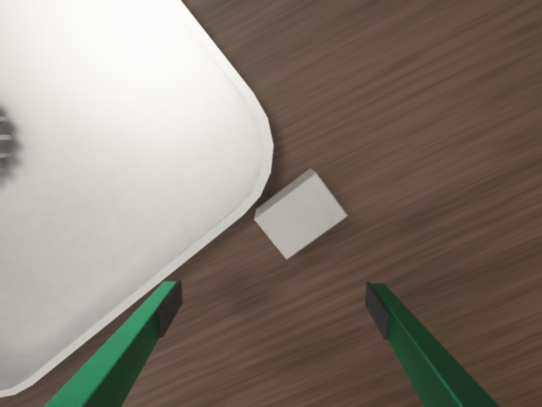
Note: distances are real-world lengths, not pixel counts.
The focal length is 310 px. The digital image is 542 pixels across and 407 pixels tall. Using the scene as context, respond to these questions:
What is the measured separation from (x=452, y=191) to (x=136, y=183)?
175mm

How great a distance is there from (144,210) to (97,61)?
0.079 meters

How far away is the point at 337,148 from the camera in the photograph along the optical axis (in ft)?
0.549

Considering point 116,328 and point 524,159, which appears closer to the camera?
point 524,159

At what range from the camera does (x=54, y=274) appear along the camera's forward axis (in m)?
0.180

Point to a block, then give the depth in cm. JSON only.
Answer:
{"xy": [299, 213], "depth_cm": 15.1}

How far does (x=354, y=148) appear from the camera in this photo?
0.548 feet

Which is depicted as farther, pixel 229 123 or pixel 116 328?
pixel 116 328

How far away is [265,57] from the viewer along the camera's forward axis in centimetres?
15.8

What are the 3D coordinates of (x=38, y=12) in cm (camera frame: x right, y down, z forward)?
(-11.3, -9.3, 15.1)

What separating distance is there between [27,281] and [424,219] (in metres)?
0.233

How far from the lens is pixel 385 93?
0.161m

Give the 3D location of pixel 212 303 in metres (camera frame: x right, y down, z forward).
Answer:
(-0.035, 0.060, 0.187)

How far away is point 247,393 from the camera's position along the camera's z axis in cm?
20.1

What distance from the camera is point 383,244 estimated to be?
0.179m

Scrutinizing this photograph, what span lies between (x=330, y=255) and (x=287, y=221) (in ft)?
0.147

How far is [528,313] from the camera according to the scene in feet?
0.617
